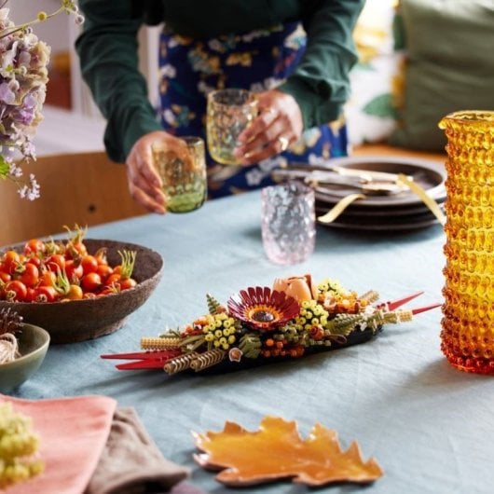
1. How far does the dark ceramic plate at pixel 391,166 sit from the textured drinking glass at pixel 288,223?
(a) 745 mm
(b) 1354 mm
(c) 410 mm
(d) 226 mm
(c)
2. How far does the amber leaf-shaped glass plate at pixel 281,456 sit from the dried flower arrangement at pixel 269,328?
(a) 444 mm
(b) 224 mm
(b)
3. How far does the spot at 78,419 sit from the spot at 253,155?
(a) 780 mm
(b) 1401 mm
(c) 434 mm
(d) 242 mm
(a)
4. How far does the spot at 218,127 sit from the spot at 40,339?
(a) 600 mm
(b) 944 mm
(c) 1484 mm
(a)
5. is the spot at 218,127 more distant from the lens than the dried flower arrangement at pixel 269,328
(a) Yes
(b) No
(a)
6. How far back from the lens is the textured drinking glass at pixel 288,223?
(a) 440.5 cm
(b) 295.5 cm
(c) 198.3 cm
(c)
